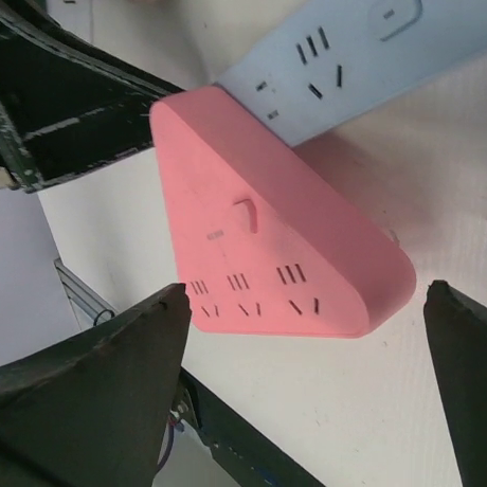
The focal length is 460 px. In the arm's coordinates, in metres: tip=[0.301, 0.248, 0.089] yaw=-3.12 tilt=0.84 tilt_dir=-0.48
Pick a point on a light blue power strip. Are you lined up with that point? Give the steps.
Light blue power strip: at (380, 32)
Going straight down, the gripper lands at: (425, 219)
Offset right in the image ~ -0.012 m
Offset up in the image ~ 0.074 m
Image right, in the arm's axes = (cos(yaw), sin(yaw)) = (cos(-3.12), sin(-3.12)) = (-1.000, -0.022)
Image up, in the arm's axes = (-sin(yaw), cos(yaw)) = (0.022, -1.000)
Move = offset right * image right + offset up * image up = -0.012 * (-1.000, -0.022) + 0.074 * (0.022, -1.000) = (0.014, -0.074) m
Target = tip + move = (0.301, 0.248) + (0.014, -0.074) = (0.315, 0.174) m
Length of the move = sqrt(0.014**2 + (-0.074)**2) = 0.075 m
Lined up (within 0.02 m)? 0.075 >= 0.02, so no
